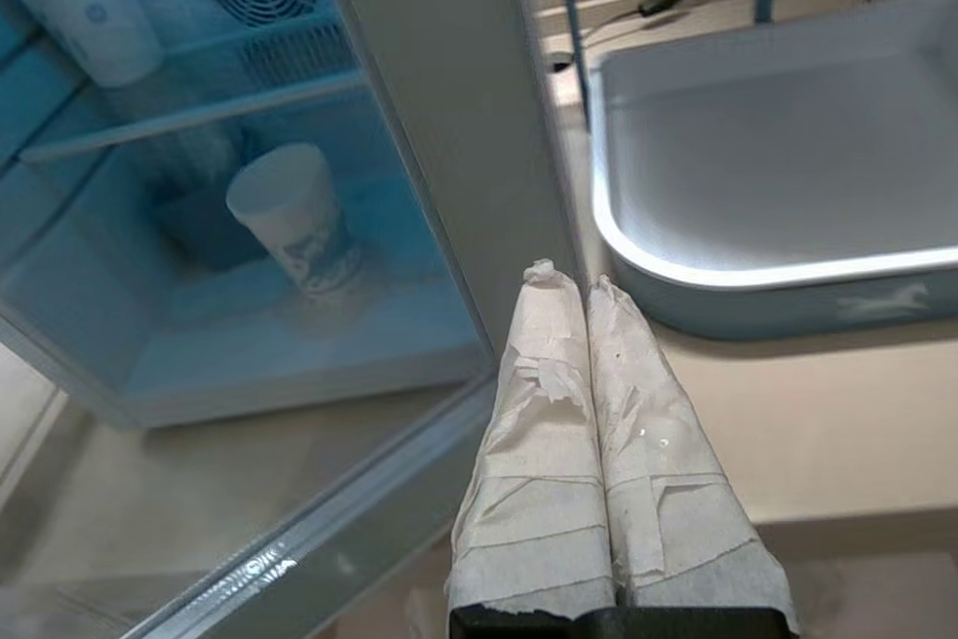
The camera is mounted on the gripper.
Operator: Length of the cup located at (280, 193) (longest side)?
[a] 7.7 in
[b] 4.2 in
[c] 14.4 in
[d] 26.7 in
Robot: [b]
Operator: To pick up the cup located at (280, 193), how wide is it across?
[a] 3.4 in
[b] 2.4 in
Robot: [b]
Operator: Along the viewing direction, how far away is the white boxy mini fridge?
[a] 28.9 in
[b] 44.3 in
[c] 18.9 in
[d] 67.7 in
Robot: [c]
